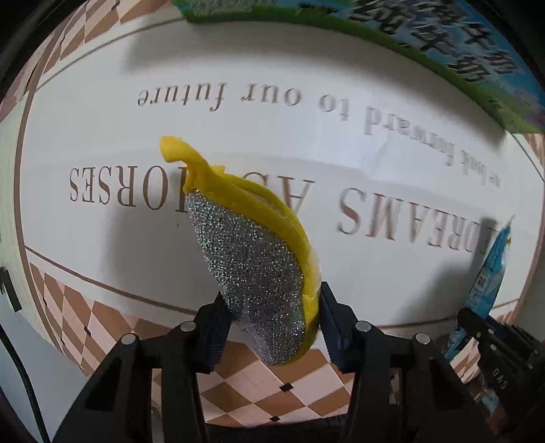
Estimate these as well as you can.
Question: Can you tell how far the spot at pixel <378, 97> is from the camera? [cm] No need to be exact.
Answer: 11 cm

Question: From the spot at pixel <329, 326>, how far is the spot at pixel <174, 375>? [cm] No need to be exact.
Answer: 6 cm

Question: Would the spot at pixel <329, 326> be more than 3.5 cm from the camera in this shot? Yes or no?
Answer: yes

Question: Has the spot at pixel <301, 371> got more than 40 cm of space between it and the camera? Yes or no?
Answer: no

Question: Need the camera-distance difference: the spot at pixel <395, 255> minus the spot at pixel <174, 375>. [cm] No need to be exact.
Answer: 8 cm

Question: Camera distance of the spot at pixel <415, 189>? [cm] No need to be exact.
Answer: 12 cm

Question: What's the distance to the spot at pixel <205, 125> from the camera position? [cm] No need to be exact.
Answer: 11 cm

